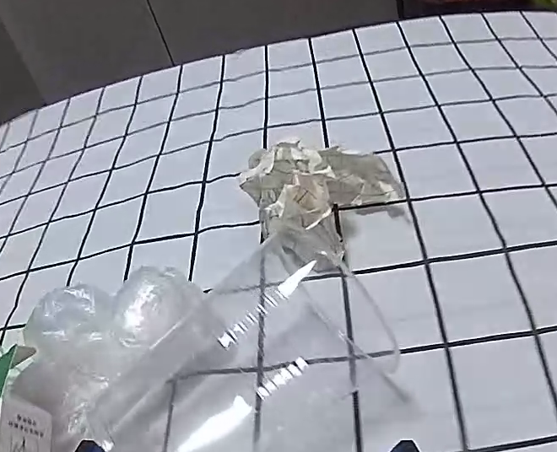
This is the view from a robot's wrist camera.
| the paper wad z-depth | 23.5 cm |
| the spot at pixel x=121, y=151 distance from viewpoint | 38.7 cm |
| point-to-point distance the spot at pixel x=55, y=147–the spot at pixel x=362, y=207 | 29.3 cm |
